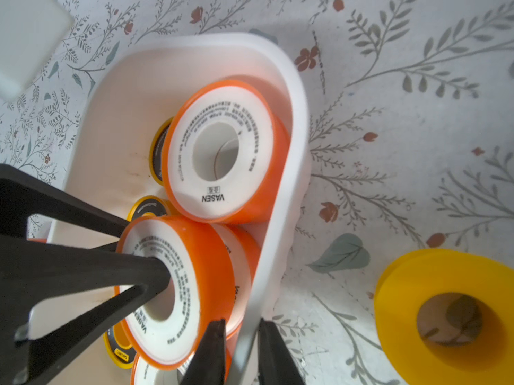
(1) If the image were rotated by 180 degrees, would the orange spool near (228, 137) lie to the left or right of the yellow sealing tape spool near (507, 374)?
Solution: right
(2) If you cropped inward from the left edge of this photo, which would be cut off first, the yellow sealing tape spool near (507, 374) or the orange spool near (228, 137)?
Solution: the orange spool
